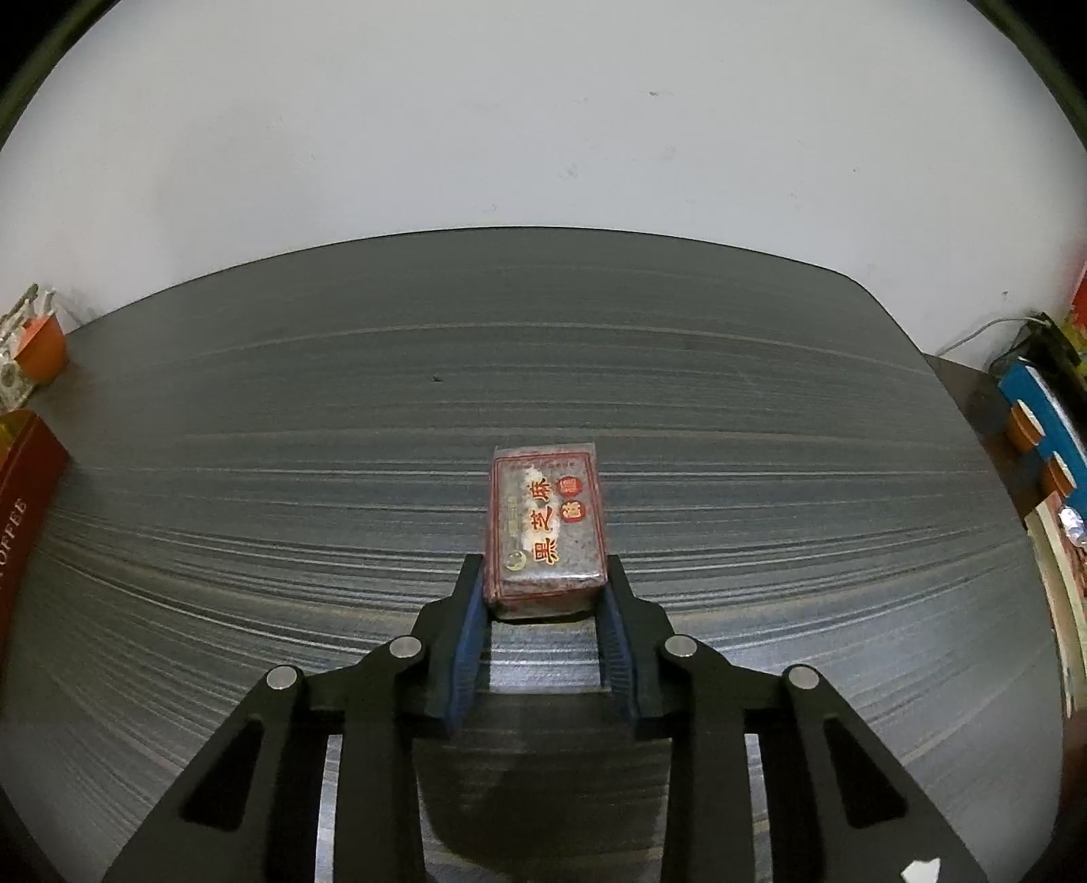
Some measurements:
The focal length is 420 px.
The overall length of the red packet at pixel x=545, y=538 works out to 5.0 cm.
